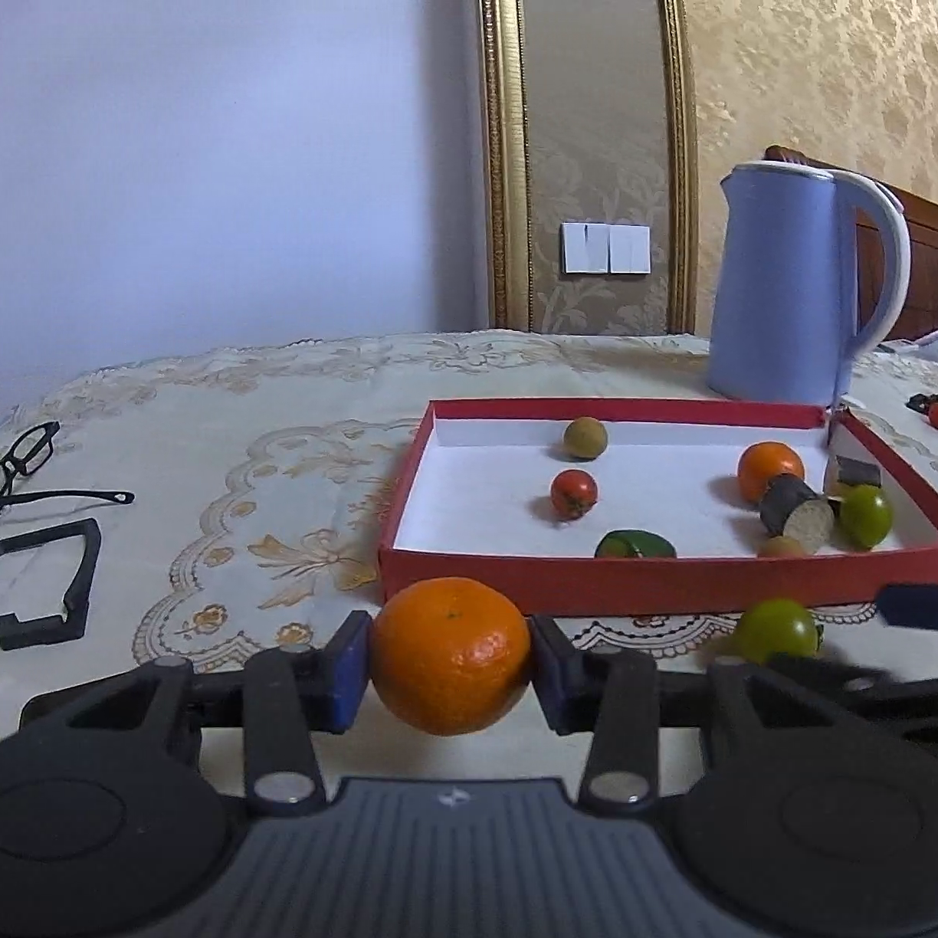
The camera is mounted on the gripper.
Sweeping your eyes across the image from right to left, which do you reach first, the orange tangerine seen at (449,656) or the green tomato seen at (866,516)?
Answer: The green tomato
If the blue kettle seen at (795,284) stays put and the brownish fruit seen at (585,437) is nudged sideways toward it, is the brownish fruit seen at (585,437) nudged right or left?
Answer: Right
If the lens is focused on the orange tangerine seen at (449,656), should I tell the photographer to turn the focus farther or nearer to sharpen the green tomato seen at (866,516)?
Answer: Farther
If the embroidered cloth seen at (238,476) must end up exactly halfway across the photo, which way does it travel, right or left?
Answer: Right
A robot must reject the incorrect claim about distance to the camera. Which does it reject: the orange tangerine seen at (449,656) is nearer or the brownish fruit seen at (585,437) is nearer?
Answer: The brownish fruit is nearer
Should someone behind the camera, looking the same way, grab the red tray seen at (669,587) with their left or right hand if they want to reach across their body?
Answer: Left
